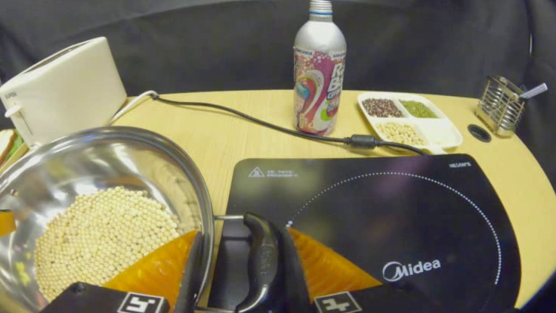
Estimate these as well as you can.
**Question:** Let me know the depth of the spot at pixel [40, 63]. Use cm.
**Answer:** 23.4 centimeters

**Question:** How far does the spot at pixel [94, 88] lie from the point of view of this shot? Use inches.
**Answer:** 12.2 inches

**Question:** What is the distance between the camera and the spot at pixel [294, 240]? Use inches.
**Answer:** 5.4 inches

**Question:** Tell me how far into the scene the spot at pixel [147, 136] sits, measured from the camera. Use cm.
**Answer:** 21.4 centimeters

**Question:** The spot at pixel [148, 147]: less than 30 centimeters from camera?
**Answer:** yes

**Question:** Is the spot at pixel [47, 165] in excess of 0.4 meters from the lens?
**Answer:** no

